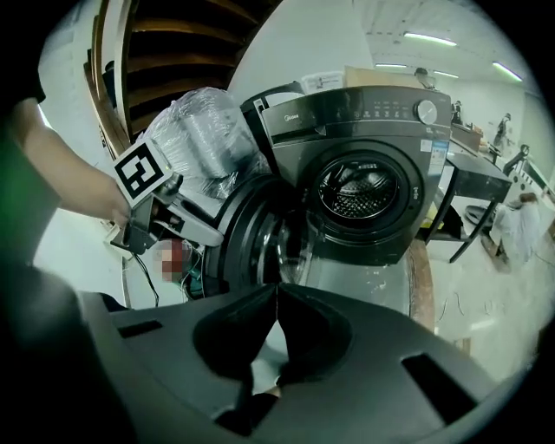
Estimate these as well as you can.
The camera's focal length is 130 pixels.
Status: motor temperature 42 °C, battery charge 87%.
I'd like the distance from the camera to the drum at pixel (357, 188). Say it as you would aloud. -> eighty centimetres
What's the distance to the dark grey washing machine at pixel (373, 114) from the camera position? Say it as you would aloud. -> twenty-four centimetres
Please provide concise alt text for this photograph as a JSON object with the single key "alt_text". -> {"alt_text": "Wide-angle view from a gripper-mounted camera facing a front-loading washing machine with its door open, while a person's arm holds another gripper bearing a square black-and-white marker."}
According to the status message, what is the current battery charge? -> The battery charge is 87%.
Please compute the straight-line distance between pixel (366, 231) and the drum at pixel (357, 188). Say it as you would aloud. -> thirty-nine centimetres
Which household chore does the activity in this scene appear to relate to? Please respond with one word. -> Laundry
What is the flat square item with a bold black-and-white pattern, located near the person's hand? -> A fiducial marker
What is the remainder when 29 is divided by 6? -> Five
